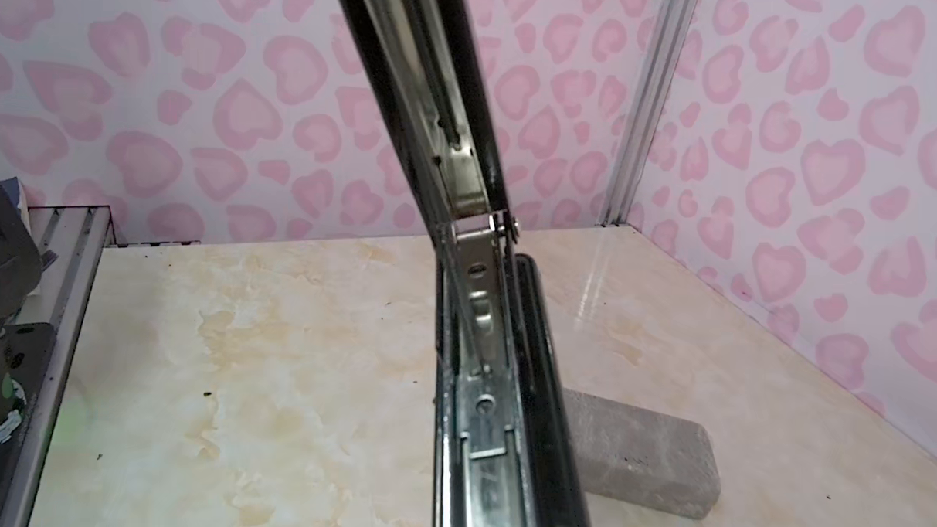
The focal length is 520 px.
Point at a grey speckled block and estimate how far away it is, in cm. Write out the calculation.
Location: (645, 455)
Edges: (626, 501), (649, 410)
Apparent span = sqrt((649 - 626)**2 + (501 - 410)**2) = 94 px
True span ~ 6.9 cm
Distance from the camera = focal length * true span / apparent span = 520 * 6.9 / 94 = 38.2 cm
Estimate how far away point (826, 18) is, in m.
0.607
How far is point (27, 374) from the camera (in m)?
0.370
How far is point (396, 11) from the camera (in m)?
0.080
